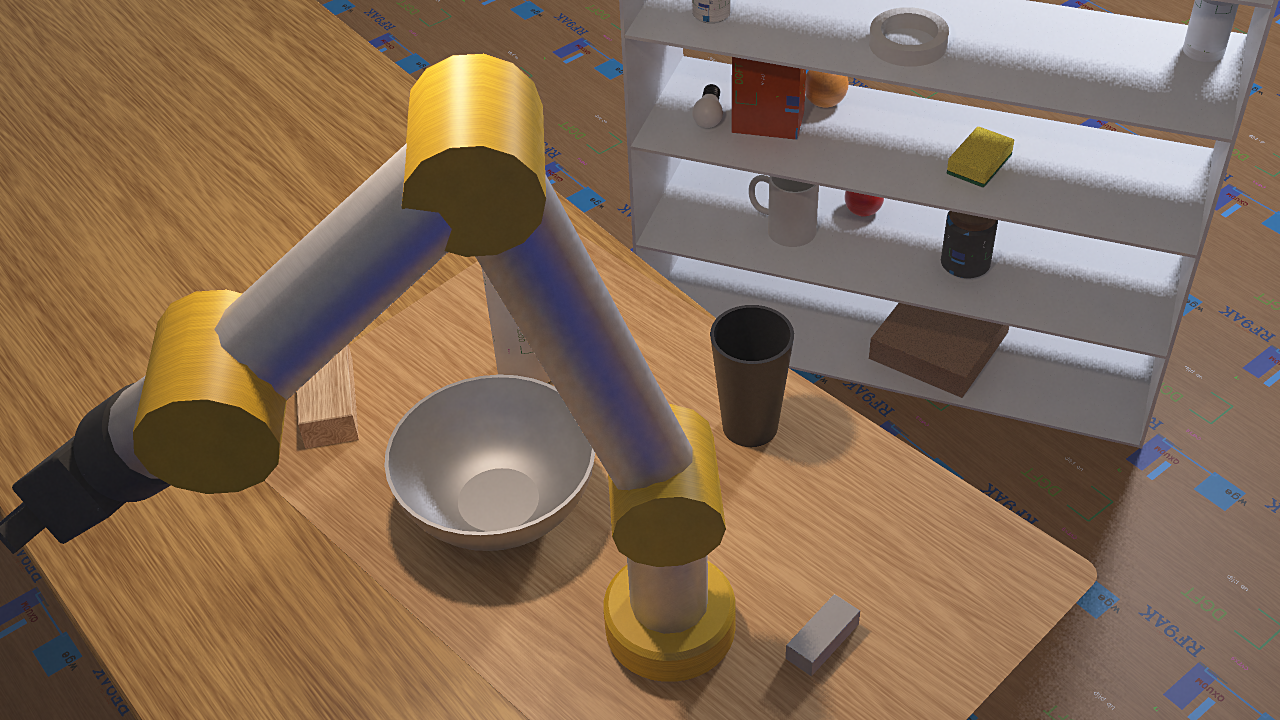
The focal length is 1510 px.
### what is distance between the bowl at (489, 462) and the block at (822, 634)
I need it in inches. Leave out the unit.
12.3

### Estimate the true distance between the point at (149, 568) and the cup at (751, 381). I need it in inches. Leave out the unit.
19.3

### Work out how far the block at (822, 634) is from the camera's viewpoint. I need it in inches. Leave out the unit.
42.8

